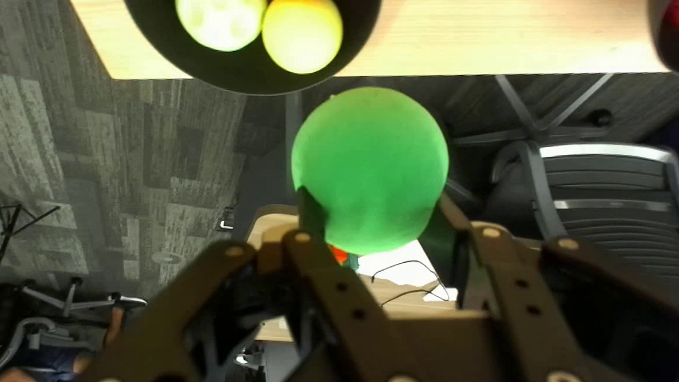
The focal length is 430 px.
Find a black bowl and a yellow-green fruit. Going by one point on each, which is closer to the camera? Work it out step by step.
Black bowl: at (242, 70), depth ≈ 34.7 cm
Yellow-green fruit: at (301, 23), depth ≈ 30.0 cm
Comparison: 30.0 < 34.7
Answer: yellow-green fruit
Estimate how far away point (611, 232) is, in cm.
109.6
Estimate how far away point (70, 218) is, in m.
2.131
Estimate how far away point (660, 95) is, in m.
1.255
